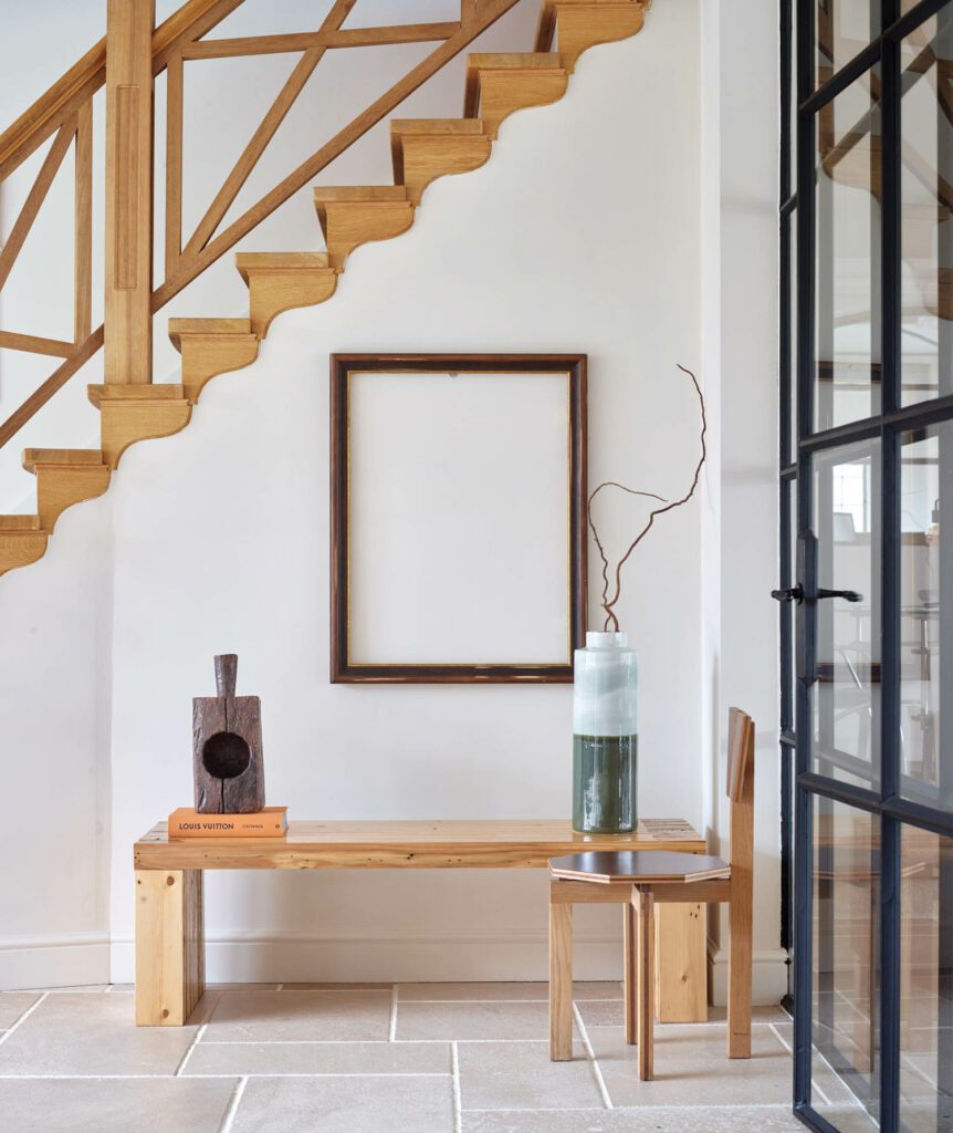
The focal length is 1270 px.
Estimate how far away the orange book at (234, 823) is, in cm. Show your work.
Edges: (166, 824), (287, 822)
True span ~ 32.4 cm
Span in the image = sqrt((287 - 166)**2 + (824 - 822)**2) = 121 px
Distance = focal length * true span / span in the image = 1270 * 32.4 / 121 = 340.1 cm
